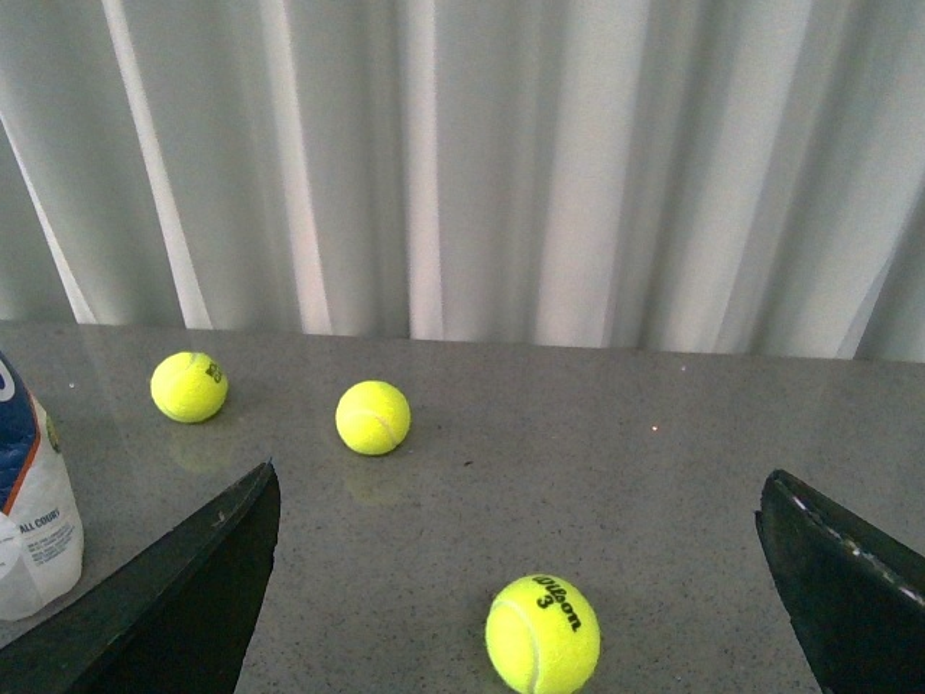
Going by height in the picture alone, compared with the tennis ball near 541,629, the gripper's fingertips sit higher.
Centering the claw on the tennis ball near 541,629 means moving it 1 inch right and 9 inches down.
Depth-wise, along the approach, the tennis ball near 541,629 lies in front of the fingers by 5 inches.
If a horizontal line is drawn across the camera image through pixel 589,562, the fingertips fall above it.
